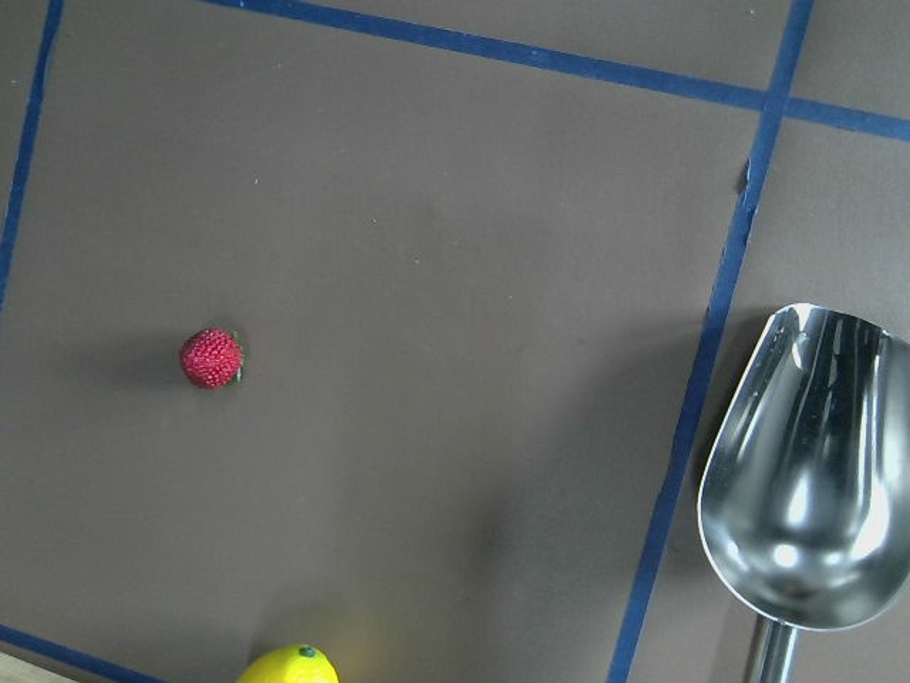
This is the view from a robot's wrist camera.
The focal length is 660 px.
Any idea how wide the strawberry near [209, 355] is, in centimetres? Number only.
3.1
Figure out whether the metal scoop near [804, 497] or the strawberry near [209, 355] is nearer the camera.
metal scoop
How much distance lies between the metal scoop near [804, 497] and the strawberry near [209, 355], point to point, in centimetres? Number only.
29.8
